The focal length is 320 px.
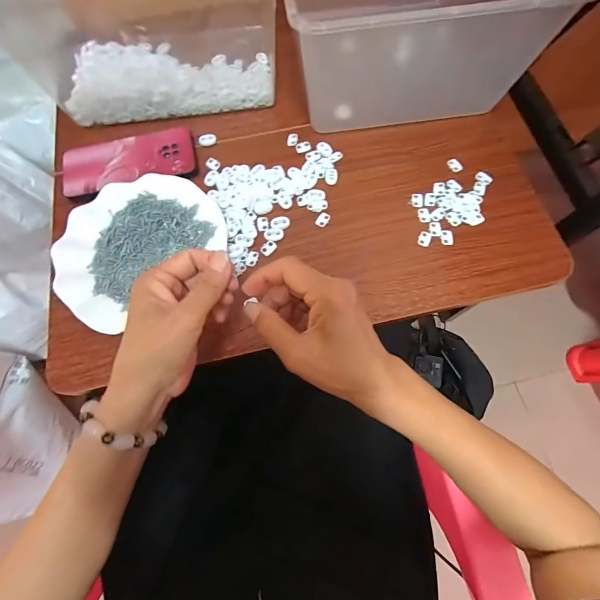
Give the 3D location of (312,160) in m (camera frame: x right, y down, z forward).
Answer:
(0.016, -0.178, 0.415)

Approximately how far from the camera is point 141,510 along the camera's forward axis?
0.422 m

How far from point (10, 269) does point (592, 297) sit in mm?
1430

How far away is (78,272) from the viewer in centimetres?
36.0

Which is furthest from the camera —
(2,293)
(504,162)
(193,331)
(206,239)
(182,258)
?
(2,293)

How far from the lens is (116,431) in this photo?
0.726 feet

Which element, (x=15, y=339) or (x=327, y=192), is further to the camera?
(x=15, y=339)

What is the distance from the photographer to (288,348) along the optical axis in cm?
23.1

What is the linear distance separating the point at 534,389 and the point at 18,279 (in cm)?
116.3

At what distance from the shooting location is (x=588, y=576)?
0.700 ft

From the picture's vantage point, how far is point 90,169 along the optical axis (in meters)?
0.411

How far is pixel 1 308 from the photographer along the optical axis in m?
0.620

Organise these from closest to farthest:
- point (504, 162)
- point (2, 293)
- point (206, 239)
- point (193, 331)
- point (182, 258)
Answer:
point (193, 331)
point (182, 258)
point (206, 239)
point (504, 162)
point (2, 293)

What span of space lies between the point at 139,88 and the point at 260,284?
13.50 inches

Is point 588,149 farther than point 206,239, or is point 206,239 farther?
point 588,149

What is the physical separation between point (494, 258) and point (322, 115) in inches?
10.97

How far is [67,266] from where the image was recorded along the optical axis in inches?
14.02

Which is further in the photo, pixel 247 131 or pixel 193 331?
pixel 247 131

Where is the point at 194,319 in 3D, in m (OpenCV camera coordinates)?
(-0.074, 0.014, 0.227)

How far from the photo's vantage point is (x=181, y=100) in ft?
1.414

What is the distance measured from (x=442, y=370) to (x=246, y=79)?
724mm

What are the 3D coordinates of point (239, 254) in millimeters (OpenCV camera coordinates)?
(-70, -53, 374)

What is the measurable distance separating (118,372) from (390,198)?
0.340 m
